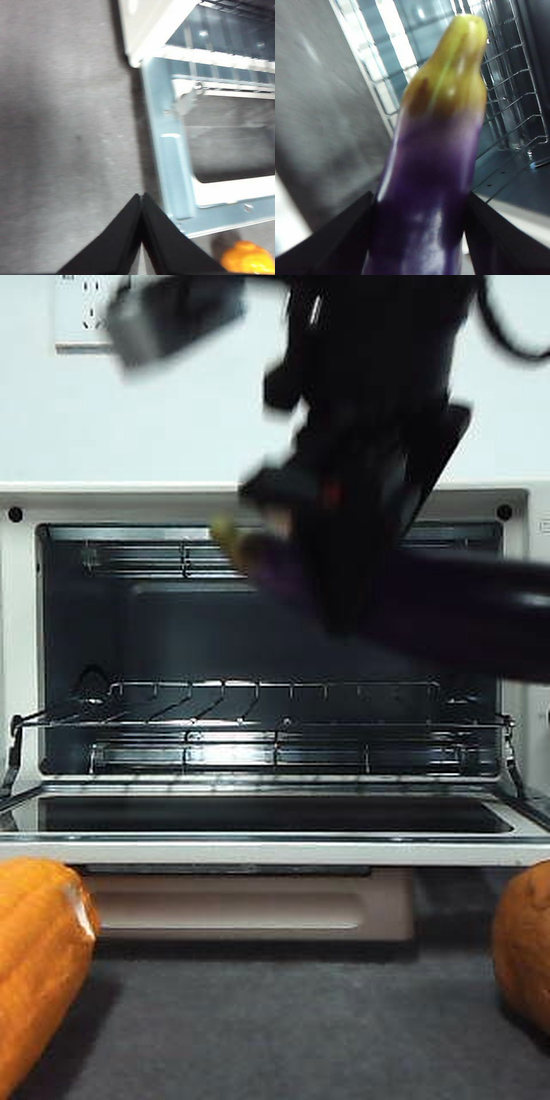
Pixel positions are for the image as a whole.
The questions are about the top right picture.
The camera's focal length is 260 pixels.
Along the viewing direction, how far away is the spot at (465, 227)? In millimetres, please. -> 107
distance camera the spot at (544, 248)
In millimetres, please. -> 73
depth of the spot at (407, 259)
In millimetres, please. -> 94
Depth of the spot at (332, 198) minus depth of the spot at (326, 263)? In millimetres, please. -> 162
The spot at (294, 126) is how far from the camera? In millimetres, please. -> 214
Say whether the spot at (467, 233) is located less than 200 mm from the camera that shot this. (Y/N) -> Y
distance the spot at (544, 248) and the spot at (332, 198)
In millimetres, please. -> 196
